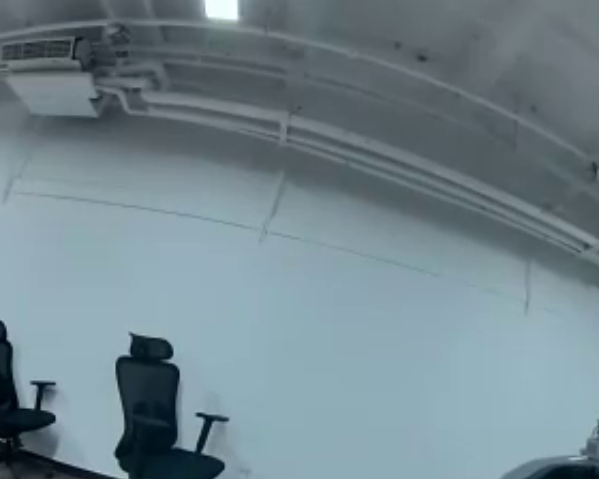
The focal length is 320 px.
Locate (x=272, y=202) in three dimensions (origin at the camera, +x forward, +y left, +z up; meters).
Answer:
(2.888, 0.221, 0.308)

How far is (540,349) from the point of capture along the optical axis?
2361 millimetres

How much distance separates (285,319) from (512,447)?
2302 millimetres

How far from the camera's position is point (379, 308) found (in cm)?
251.8

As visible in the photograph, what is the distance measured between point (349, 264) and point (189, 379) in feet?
4.973

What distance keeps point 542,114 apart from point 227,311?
3233mm

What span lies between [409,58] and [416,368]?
8.741 ft

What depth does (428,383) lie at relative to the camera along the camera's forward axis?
2.261 m

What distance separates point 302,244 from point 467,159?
66.31 inches

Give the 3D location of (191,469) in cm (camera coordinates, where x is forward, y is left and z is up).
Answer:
(171.6, 76.2, -130.3)

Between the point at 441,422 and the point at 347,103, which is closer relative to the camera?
the point at 441,422

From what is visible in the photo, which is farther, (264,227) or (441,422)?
(264,227)

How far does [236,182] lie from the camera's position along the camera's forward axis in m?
2.958

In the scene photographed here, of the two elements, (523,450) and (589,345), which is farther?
(589,345)

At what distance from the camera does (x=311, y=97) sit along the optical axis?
2980 mm

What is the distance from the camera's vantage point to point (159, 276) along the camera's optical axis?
2.644 m

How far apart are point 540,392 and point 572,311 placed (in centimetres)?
101.7

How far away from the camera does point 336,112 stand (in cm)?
293.7

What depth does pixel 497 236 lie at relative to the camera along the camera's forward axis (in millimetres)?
2829

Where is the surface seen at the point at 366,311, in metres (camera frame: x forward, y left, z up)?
(2.513, -0.515, -0.552)

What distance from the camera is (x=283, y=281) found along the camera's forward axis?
2.613 meters
